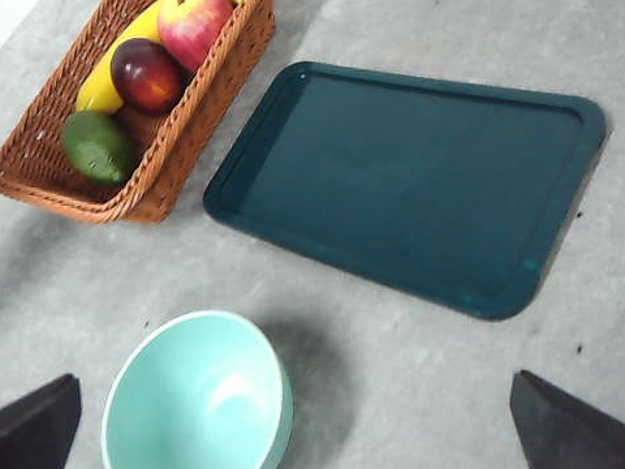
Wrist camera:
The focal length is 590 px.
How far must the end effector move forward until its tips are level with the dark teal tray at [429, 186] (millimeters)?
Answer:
approximately 285 mm
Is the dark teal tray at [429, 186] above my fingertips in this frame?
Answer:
yes
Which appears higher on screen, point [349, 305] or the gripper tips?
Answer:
point [349, 305]
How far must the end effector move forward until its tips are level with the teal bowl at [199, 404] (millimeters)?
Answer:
approximately 226 mm
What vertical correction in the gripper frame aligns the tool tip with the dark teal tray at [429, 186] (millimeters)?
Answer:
down by 33 mm
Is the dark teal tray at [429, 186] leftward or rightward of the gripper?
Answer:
right
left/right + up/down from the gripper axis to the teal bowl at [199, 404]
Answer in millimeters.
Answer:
left by 65 mm / down by 167 mm
